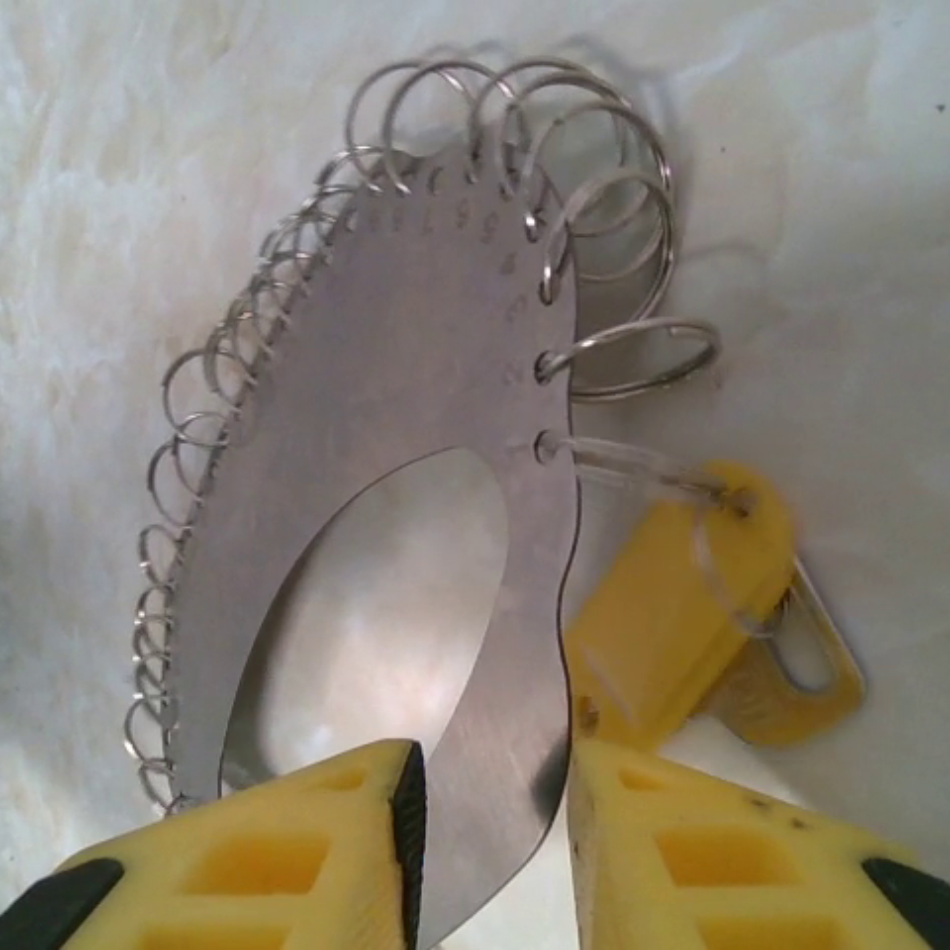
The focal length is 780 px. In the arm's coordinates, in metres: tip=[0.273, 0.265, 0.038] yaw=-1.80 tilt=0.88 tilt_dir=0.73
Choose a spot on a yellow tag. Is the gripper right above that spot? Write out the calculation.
Yellow tag: pixel (654, 638)
Going straight down, the gripper lands at: (517, 769)
Offset right in the picture ≈ 0.006 m
Offset up in the picture ≈ 0.015 m
Picture right, in the arm's axes = (cos(yaw), sin(yaw)) = (cos(-1.80), sin(-1.80)) = (-0.227, -0.974)
Picture up, in the arm's axes = (-sin(yaw), cos(yaw)) = (0.974, -0.227)
Move = offset right × picture right + offset up × picture up = 0.006 × (-0.227, -0.974) + 0.015 × (0.974, -0.227) = (0.013, -0.009) m
Goal = tip + move = (0.273, 0.265) + (0.013, -0.009) = (0.286, 0.256) m
Distance to move = √(0.013² + (-0.009)²) = 0.016 m
Lined up (within 0.02 m)? 0.016 < 0.02, so yes
